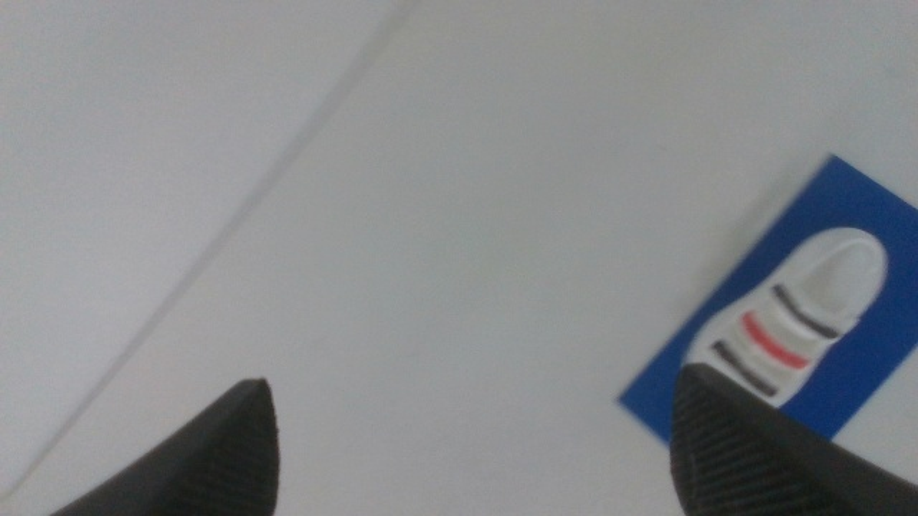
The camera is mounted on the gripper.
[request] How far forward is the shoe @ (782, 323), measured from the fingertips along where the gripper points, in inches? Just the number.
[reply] 8.5
